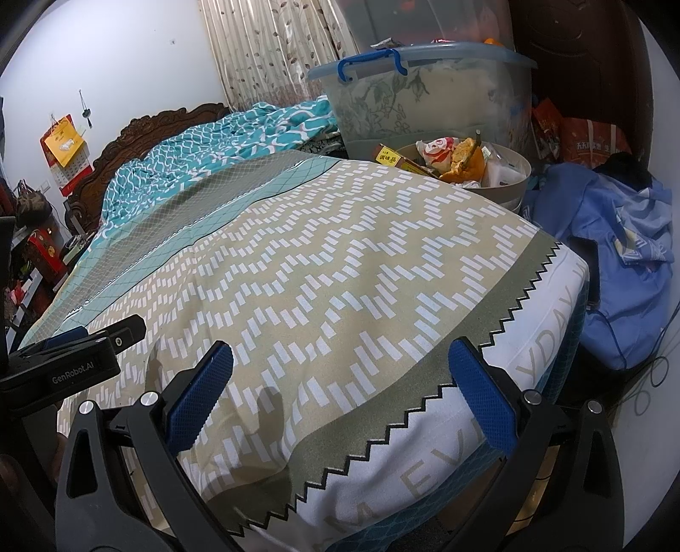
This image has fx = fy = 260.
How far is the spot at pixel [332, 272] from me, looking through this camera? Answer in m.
roughly 0.177 metres
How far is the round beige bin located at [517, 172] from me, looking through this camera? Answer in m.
roughly 0.264 metres
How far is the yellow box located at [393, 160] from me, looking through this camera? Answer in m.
roughly 0.299 metres
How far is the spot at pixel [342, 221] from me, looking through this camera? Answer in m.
roughly 0.228 metres
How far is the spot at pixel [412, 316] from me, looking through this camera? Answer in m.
roughly 0.136 metres
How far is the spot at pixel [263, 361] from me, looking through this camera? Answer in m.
roughly 0.137 metres
